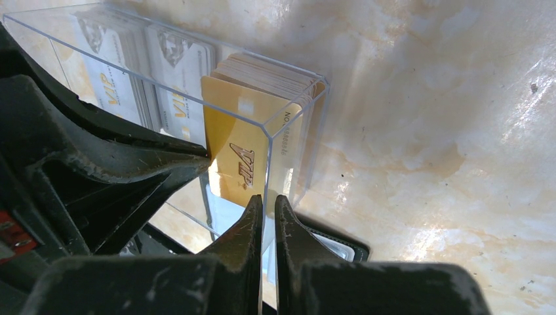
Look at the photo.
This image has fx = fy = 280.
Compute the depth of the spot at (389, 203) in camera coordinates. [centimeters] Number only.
17.3
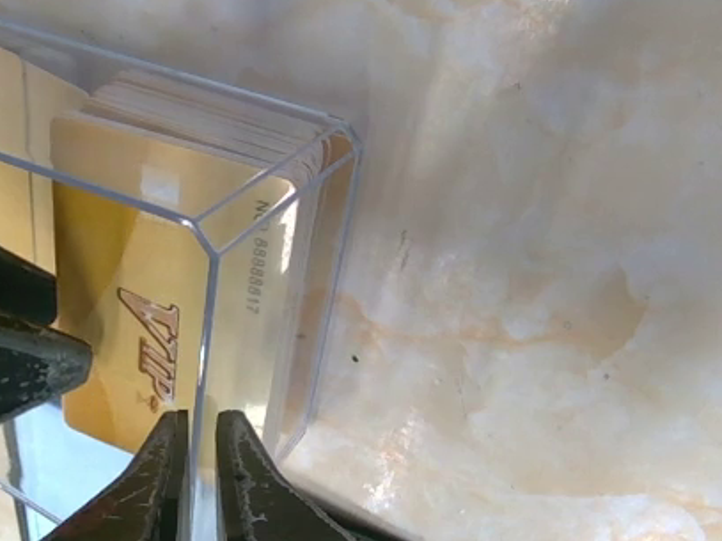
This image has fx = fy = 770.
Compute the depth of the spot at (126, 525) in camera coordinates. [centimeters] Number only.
8.3
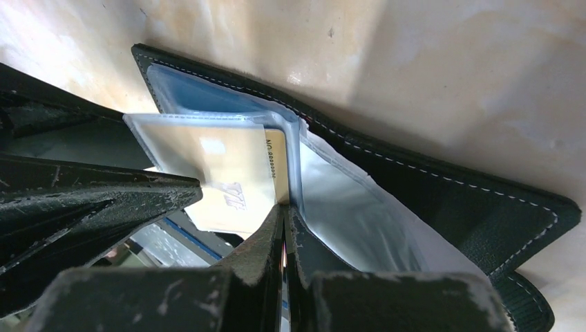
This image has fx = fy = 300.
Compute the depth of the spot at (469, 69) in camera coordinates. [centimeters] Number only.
6.3
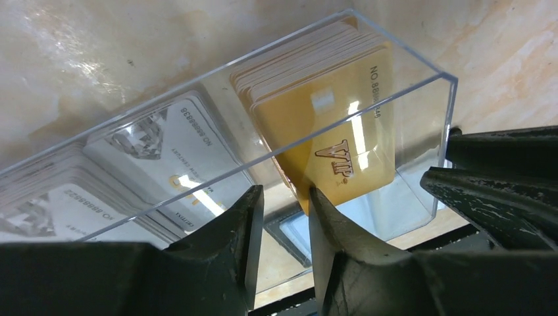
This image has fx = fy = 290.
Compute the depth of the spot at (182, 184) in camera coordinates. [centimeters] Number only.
15.6
